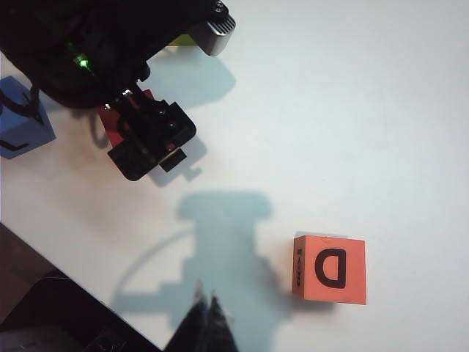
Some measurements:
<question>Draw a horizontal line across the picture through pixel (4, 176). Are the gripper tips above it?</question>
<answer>no</answer>
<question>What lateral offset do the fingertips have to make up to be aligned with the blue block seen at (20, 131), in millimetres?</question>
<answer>left: 195</answer>
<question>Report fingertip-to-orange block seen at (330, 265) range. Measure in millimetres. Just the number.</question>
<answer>200</answer>
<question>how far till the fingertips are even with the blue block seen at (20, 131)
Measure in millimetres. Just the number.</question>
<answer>214</answer>
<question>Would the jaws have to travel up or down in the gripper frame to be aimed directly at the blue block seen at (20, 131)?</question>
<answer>down</answer>
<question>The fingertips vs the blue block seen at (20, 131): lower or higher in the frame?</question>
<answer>lower</answer>
